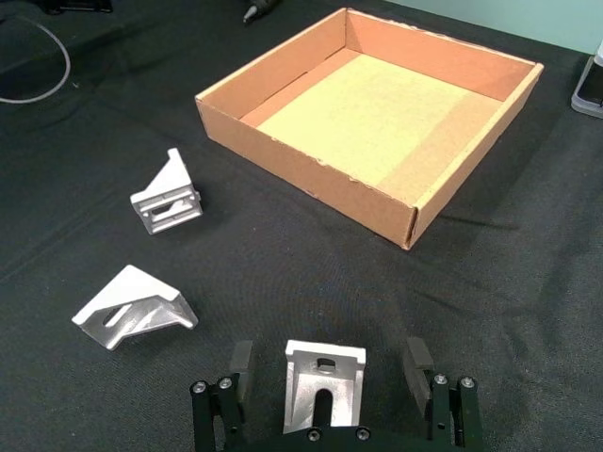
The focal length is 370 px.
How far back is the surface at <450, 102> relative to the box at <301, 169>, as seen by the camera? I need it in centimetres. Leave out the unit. 7.7
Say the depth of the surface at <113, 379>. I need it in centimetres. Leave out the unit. 20.1
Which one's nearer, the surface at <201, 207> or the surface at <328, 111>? surface at <201, 207>
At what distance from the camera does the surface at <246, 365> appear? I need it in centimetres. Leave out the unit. 14.3
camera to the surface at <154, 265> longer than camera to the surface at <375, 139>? no
